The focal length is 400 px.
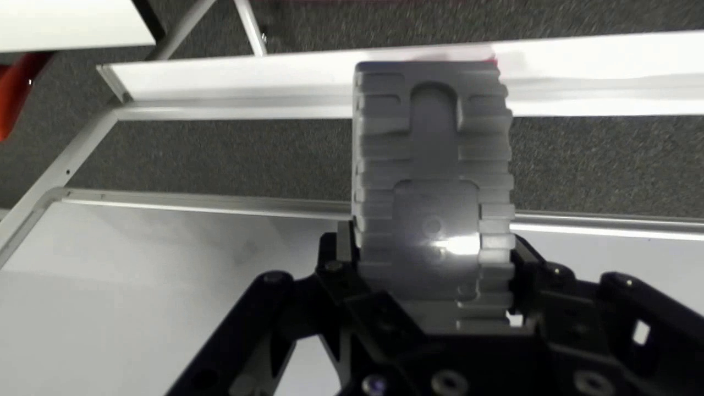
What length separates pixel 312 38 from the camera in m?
1.228

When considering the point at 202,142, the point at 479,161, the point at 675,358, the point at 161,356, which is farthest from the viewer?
the point at 202,142

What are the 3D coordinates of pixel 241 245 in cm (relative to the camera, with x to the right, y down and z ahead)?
(-14.4, 6.1, 51.7)

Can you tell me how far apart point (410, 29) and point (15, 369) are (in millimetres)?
1112

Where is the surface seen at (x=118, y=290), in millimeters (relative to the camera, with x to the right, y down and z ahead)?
(-295, 116, 506)

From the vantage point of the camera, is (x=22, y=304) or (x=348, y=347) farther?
(x=22, y=304)

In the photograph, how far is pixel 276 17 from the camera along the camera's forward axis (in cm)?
120.2

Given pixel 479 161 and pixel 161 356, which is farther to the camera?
pixel 161 356

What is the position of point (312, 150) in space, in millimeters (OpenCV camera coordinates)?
(-167, -195, 1637)

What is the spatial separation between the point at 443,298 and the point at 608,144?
144.9 cm

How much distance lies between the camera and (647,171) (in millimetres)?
1368

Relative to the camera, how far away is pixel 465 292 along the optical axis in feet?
0.435

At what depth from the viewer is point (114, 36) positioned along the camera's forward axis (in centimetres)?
50.2

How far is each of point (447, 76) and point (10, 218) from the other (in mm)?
761

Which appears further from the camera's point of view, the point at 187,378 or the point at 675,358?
the point at 675,358

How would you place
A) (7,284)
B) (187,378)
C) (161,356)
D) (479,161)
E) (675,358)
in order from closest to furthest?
(187,378)
(675,358)
(479,161)
(161,356)
(7,284)

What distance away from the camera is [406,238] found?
0.429ft

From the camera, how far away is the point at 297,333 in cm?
11.7

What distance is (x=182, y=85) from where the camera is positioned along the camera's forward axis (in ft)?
2.198

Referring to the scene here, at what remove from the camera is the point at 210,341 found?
0.090m

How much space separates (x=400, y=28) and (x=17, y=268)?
102.8cm

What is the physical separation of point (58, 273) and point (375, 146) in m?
0.592

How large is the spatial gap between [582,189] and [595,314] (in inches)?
62.81
